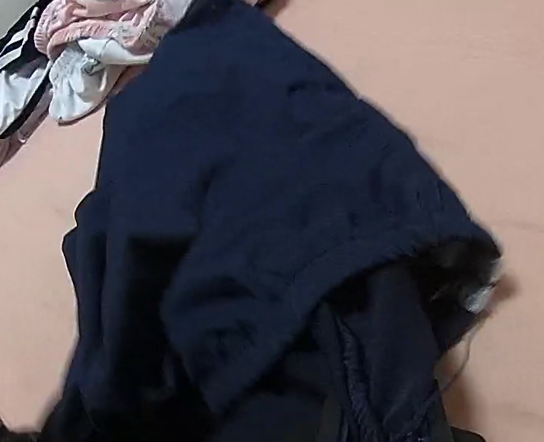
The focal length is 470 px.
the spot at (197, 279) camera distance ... 0.131 meters
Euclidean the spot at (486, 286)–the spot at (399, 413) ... 0.060 meters
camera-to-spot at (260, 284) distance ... 0.124 meters
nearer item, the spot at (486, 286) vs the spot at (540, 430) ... the spot at (540, 430)
